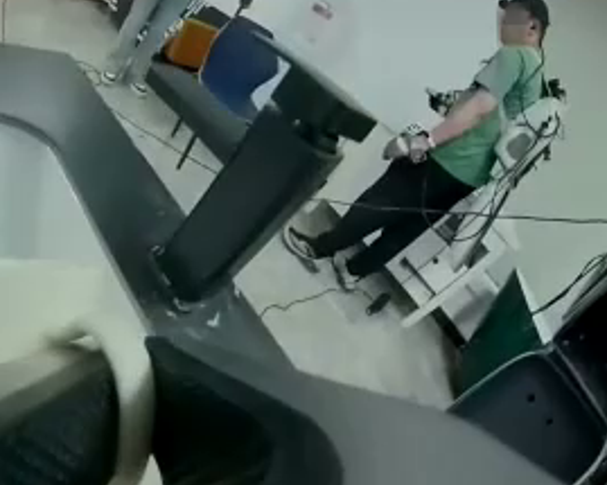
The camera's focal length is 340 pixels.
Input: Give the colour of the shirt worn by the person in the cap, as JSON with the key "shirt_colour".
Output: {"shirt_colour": "green"}
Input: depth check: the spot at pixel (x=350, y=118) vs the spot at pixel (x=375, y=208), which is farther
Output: spot at pixel (x=375, y=208)
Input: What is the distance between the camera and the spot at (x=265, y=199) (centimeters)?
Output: 20.8
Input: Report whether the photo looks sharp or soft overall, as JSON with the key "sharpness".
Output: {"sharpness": "soft"}
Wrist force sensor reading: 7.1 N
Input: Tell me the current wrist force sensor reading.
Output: 7.1 N
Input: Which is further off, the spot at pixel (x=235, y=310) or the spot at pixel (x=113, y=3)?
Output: spot at pixel (x=113, y=3)
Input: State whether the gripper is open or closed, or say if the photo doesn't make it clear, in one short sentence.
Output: The photo doesn't make it clear whether the gripper is open or closed.
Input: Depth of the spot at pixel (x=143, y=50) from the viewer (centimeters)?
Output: 190.5
